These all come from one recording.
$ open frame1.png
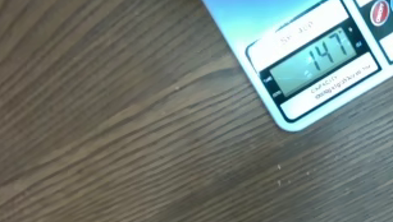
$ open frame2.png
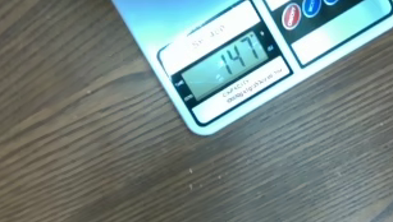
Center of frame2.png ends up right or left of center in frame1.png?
right
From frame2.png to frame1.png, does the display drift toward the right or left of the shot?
right
